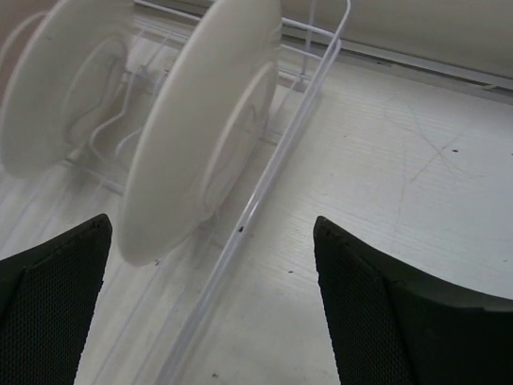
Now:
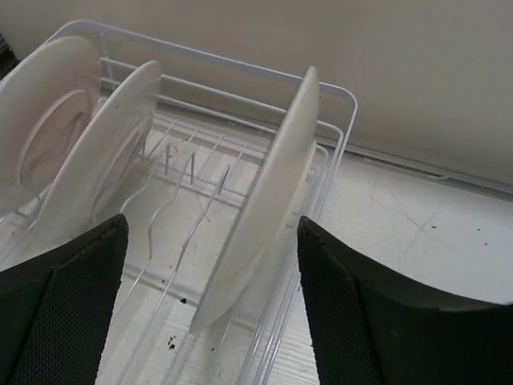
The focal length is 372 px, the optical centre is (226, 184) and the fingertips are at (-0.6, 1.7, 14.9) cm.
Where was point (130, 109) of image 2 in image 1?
[77, 35]
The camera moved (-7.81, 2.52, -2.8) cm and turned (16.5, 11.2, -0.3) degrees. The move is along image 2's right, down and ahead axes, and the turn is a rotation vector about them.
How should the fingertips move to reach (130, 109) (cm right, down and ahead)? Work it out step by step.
In image 1: (77, 35)
Lens distortion: small
Corrected for the turn = (77, 35) rotated by (-16.5, -11.2, 0.3) degrees = (0, 140)
Parallax in x = 0 - 130 = -130 px
Pixels from centre = 0 - 226 = -226 px
Depth = (focal length × move right - pixels from centre × move ahead) / parallax = (372 × (-7.81) - (-226) × (-2.8)) / (-130) = (-2905.32 - 632.8) / (-130) = -3538.12 / (-130) = 27.2 cm
Right of the camera = (x - centre x) × depth / focal length = (130 - 226) × 27.2 / 372 = -7.0 cm
Down from the camera = (y - centre y) × depth / focal length = (109 - 184) × 27.2 / 372 = -5.5 cm
Offset = (right, down, depth) - fingertips = (-7.0, -5.5, 27.2) - (-0.6, 1.7, 14.9) = (-6.4, -7.2, 12.3) cm
Is that point where the fingertips would close? no
